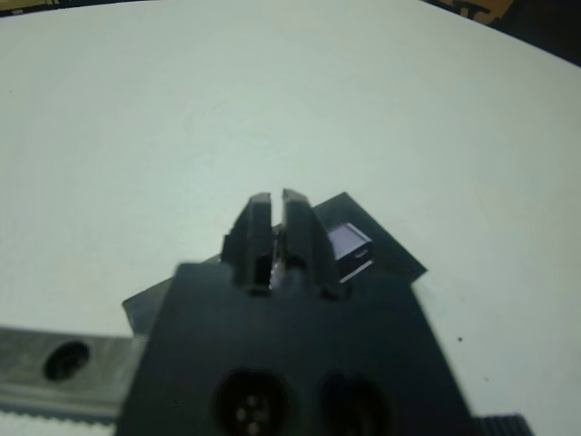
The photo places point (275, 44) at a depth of 0.308m.
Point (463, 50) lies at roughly 0.339m from the camera.
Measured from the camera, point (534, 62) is 0.341m away.
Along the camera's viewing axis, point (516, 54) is 0.349m out.
